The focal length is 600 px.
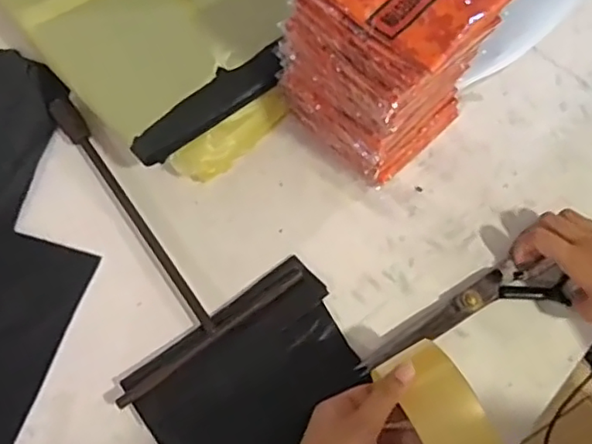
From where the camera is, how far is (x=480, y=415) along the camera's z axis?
0.430 m

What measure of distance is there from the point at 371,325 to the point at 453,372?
124 millimetres

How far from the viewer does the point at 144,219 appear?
23.14 inches

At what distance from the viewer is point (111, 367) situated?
544 millimetres

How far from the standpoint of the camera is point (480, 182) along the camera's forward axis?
0.608 m

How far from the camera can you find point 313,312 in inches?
21.77

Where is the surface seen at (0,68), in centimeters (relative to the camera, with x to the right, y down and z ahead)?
(-31.0, -16.5, 63.7)

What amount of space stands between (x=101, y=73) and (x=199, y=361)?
0.941 feet

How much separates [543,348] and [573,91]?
0.290 meters

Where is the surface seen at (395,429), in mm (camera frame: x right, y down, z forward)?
(78, 153, 472)

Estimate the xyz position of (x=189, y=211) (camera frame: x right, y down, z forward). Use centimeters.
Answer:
(-10.1, -1.4, 59.3)

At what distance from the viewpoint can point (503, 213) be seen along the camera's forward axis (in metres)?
0.592

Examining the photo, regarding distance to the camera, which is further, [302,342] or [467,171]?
[467,171]

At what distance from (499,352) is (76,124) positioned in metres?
0.463

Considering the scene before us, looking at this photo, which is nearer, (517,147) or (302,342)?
(302,342)

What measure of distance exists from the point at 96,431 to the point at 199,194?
0.221 meters

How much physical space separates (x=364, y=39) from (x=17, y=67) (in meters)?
0.403

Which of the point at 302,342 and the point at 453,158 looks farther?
the point at 453,158

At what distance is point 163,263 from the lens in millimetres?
567

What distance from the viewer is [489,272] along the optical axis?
555 millimetres

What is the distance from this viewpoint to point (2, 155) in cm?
63.2
